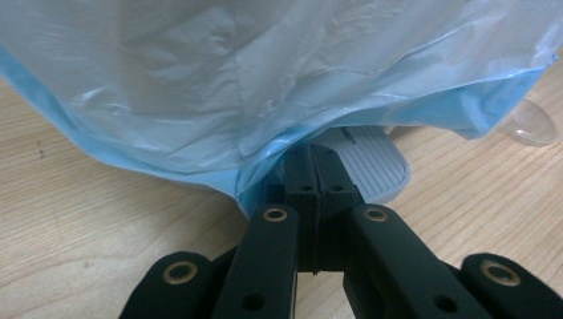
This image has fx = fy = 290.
what's the real distance the surface at (x=158, y=181) to the surface at (x=460, y=234)
Answer in a sentence.
The straight-line distance between the surface at (x=158, y=181) and the surface at (x=460, y=234) is 152 mm.

What's the camera's distance to the blue bin liner @ (x=199, y=100)? Answer in a sentence.
The camera is separated from the blue bin liner @ (x=199, y=100) by 71 mm.

Between the surface at (x=444, y=180) and the surface at (x=185, y=205), which is further from where the shot was taken? Answer in a sentence.
Seen from the camera, of the surface at (x=185, y=205) and the surface at (x=444, y=180) the further one is the surface at (x=444, y=180).

